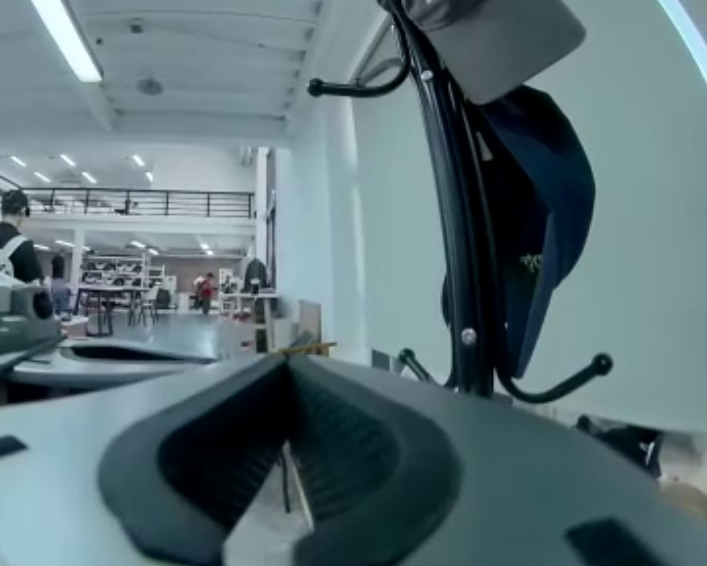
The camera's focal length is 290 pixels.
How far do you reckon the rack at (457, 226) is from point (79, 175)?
390.3 cm.
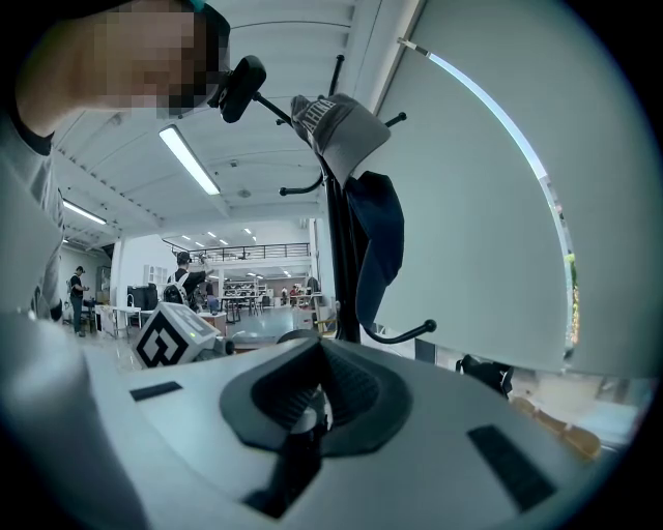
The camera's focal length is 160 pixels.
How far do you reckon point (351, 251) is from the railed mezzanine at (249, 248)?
361.2 cm.
